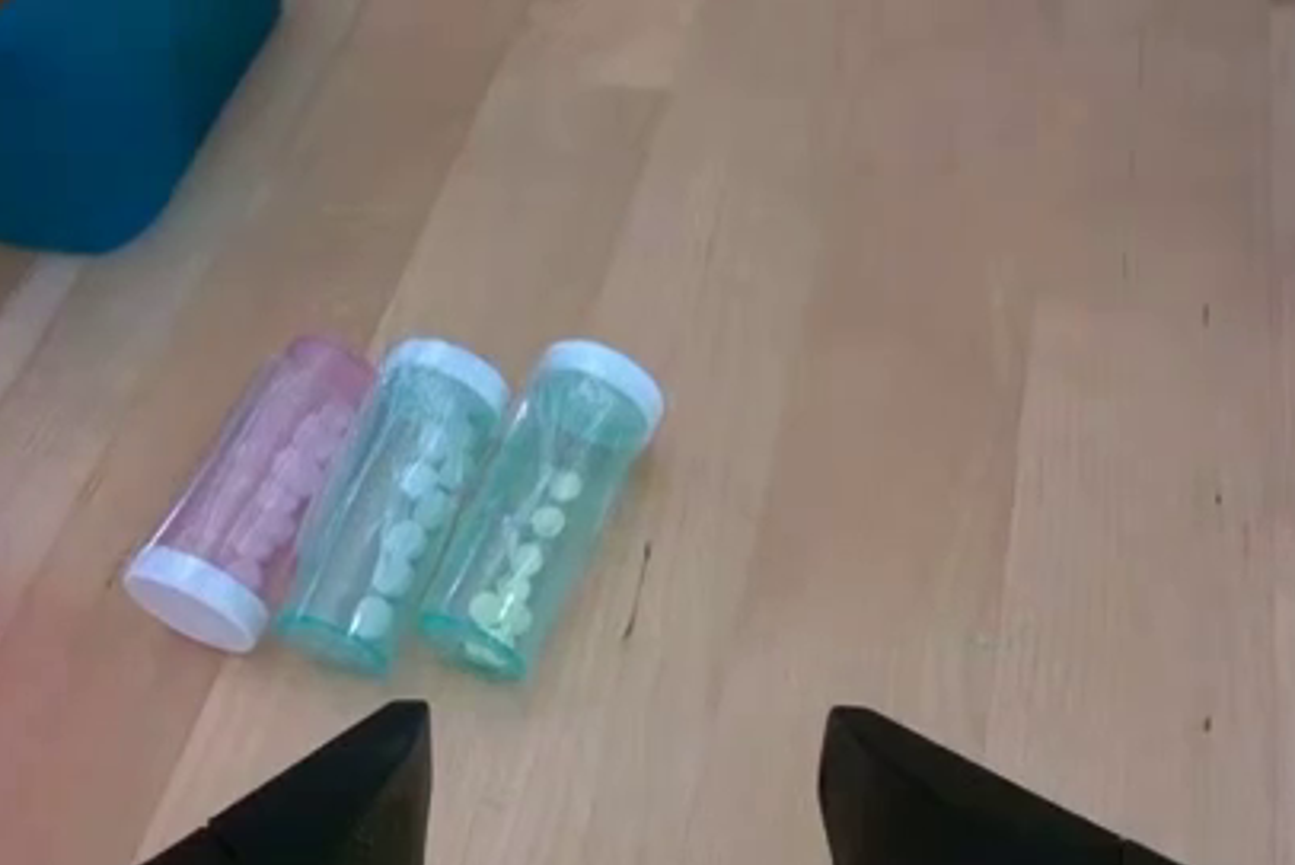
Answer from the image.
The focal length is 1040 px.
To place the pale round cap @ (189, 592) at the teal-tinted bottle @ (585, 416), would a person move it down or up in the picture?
up
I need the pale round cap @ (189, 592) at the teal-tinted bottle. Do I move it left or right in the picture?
right
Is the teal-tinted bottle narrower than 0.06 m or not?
Yes
